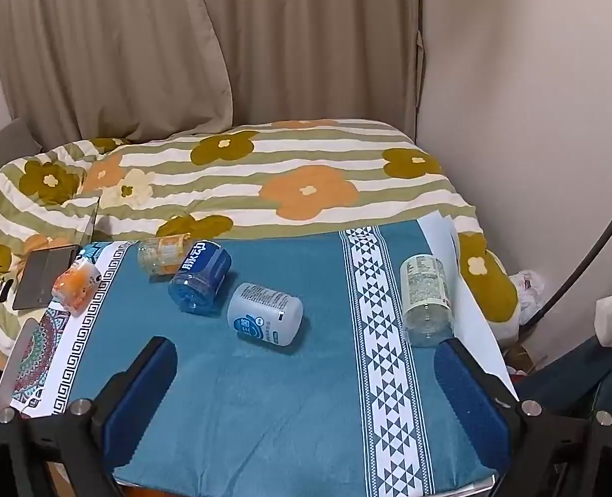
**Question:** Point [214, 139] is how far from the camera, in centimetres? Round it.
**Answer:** Maybe 122 cm.

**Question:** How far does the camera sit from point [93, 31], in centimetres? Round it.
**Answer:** 93 cm.

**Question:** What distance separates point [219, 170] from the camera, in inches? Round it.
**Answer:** It's roughly 41 in from the lens.

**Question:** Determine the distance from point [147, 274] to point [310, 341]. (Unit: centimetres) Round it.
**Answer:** 28 cm

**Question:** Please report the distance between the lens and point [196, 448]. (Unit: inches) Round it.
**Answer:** I'd say 11 in.

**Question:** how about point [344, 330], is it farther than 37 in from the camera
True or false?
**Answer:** false

